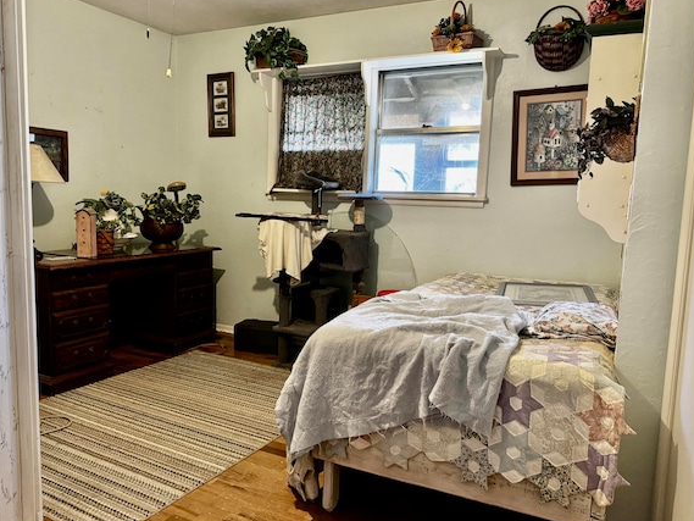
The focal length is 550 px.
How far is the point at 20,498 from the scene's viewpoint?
1.40 metres

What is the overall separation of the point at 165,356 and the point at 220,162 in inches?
63.2

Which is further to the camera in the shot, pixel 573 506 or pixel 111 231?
pixel 111 231

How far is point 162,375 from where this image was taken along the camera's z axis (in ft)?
11.5

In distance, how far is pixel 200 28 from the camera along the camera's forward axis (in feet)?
14.1

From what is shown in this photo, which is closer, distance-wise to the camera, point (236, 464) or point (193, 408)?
point (236, 464)

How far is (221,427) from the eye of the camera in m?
2.76

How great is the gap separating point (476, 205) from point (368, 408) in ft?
6.61

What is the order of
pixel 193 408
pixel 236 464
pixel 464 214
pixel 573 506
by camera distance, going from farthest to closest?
pixel 464 214 > pixel 193 408 > pixel 236 464 > pixel 573 506

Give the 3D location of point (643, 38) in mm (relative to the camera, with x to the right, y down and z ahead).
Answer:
(1103, -827, 2075)

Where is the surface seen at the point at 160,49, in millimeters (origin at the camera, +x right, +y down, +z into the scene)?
(-1511, -1707, 4381)

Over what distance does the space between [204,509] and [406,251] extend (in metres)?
2.22

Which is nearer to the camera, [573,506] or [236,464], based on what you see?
[573,506]

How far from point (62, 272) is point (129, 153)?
1444 millimetres

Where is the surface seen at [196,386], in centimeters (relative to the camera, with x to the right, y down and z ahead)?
(-92, 77, 332)

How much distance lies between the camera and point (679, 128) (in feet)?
5.40

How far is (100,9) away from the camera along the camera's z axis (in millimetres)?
3845

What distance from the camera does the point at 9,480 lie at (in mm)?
1347

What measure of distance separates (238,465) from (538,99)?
264 centimetres

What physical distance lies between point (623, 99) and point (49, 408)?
3.11 metres

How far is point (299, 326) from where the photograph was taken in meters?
3.69

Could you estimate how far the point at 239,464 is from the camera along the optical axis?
2.40 meters

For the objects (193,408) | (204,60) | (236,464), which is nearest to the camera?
(236,464)
